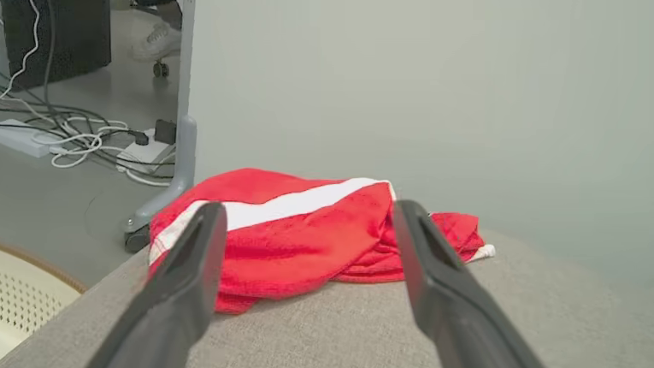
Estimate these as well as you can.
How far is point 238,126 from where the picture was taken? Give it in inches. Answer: 33 in
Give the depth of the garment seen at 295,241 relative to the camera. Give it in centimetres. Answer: 28 cm
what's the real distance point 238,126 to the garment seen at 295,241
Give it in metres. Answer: 0.60 m
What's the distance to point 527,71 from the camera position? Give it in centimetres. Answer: 62 cm
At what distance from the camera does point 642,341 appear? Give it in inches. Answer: 12 in
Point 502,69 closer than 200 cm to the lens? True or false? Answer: True
